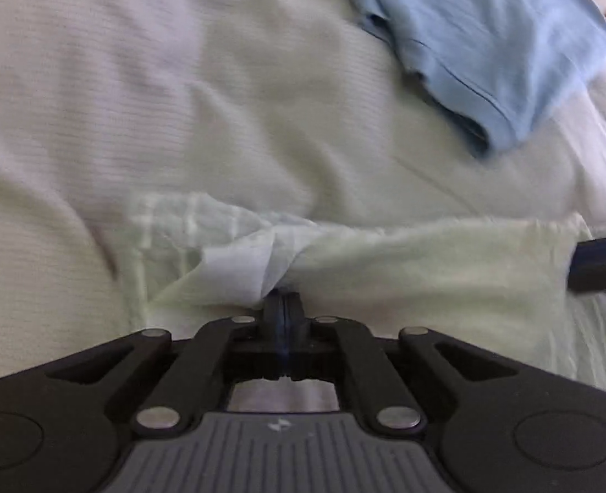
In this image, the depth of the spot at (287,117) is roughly 0.186 meters.
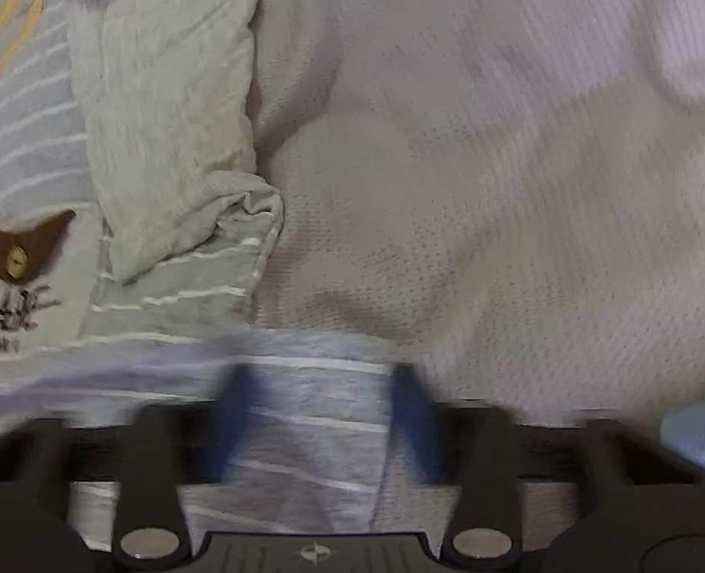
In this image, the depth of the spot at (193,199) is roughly 0.211 meters.
